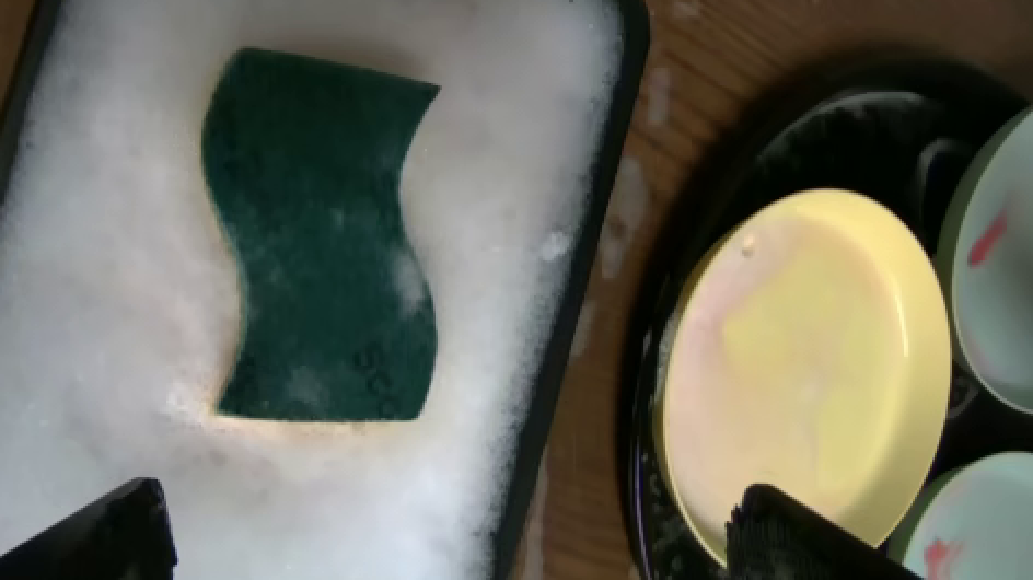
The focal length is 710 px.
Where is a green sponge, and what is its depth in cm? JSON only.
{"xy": [320, 235], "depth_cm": 22.3}
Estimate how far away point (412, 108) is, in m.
0.234
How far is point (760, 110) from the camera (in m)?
0.335
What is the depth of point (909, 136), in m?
0.366
